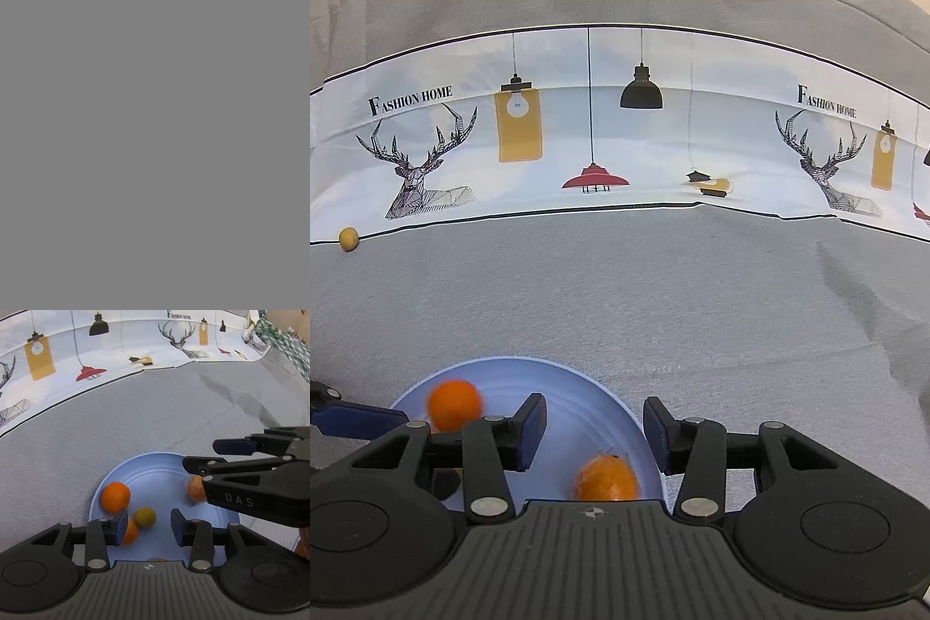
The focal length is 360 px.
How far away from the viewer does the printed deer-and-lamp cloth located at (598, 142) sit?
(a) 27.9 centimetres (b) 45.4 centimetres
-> b
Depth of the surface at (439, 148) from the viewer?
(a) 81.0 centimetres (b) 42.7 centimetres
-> b
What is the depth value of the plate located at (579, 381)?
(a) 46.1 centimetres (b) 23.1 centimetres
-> b
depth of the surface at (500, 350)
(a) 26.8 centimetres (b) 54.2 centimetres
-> a
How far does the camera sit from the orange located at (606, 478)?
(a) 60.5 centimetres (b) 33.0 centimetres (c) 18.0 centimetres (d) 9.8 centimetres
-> c
